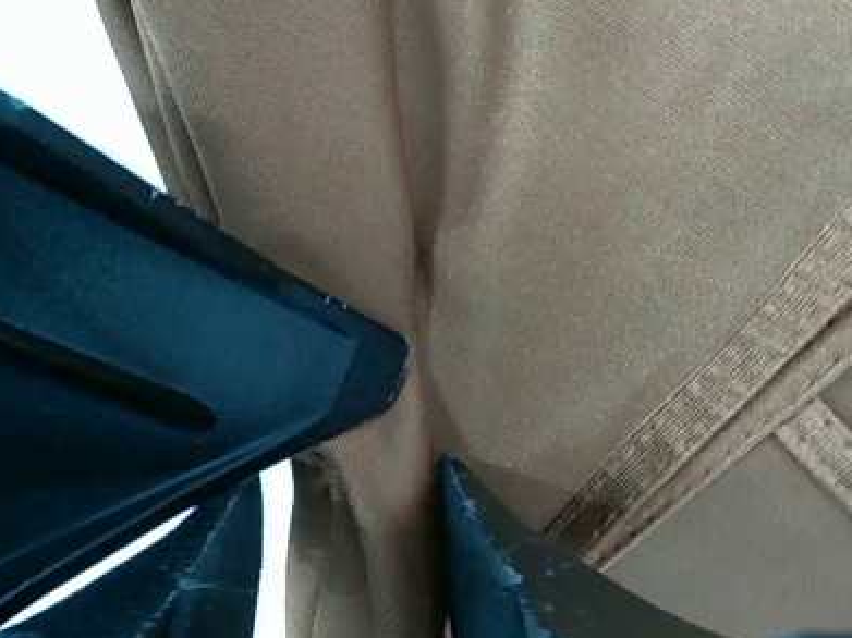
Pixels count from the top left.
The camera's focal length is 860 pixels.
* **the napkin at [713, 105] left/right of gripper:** right
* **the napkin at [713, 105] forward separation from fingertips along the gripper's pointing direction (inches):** 0.5
